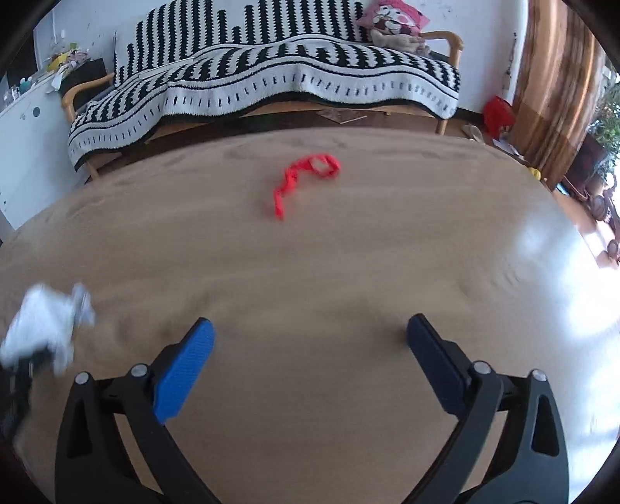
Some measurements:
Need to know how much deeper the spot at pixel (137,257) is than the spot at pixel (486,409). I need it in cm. 9.6 cm.
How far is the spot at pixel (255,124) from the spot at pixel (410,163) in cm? 117.6 cm.
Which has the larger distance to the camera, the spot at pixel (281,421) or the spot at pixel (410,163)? The spot at pixel (410,163).
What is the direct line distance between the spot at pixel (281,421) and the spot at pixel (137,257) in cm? 14.4 cm.
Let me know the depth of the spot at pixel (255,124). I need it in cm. 112.1 cm.
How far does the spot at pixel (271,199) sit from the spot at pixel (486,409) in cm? 17.0 cm.
